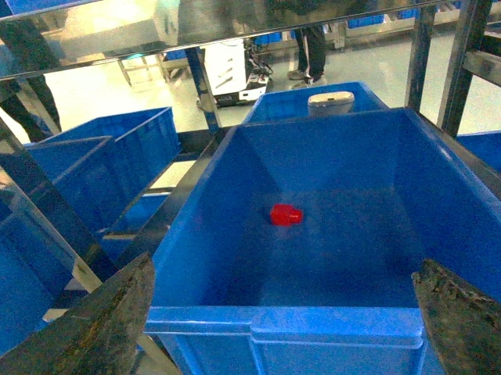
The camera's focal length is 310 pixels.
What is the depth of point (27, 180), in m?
0.368
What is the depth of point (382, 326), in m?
0.215
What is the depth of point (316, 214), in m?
0.636
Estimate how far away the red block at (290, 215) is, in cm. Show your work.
Actual size: about 6.7 cm
Endpoints: (269, 213), (303, 217)
Size in the image = sqrt((303 - 269)^2 + (217 - 213)^2) = 34 px
Distance from the camera = focal length * actual size / size in the image = 310 * 6.7 / 34 = 61.1 cm
